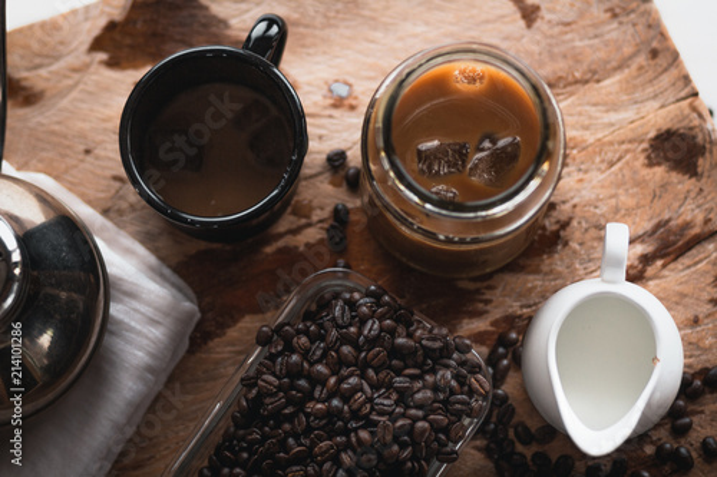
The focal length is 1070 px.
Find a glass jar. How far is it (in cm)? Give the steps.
Position in the image: (445, 218)
Edges: (433, 272), (488, 46)
Size in the image = √((488 − 433)² + (272 − 46)²) = 233 px
Actual size ≈ 10.4 cm
Depth = focal length × actual size ÷ size in the image = 1070 × 10.4 ÷ 233 = 47.8 cm
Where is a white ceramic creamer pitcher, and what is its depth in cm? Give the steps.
Position in the image: (602, 355)
Edges: (591, 453), (617, 224)
Size in the image = √((617 − 591)² + (453 − 224)²) = 230 px
Actual size ≈ 10.9 cm
Depth = focal length × actual size ÷ size in the image = 1070 × 10.9 ÷ 230 = 50.7 cm
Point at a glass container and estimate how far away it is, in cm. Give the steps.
Position in the image: (255, 355)
Edges: (164, 473), (428, 318)
Size in the image = √((428 − 164)² + (473 − 318)²) = 306 px
Actual size ≈ 15.1 cm
Depth = focal length × actual size ÷ size in the image = 1070 × 15.1 ÷ 306 = 52.8 cm
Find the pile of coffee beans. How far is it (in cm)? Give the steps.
Position in the image: (354, 394)
Edges: (200, 471), (481, 363)
Size in the image = √((481 − 200)² + (471 − 363)²) = 301 px
Actual size ≈ 14.3 cm
Depth = focal length × actual size ÷ size in the image = 1070 × 14.3 ÷ 301 = 50.8 cm
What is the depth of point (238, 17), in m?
0.56
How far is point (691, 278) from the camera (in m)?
0.55
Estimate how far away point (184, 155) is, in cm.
52.2
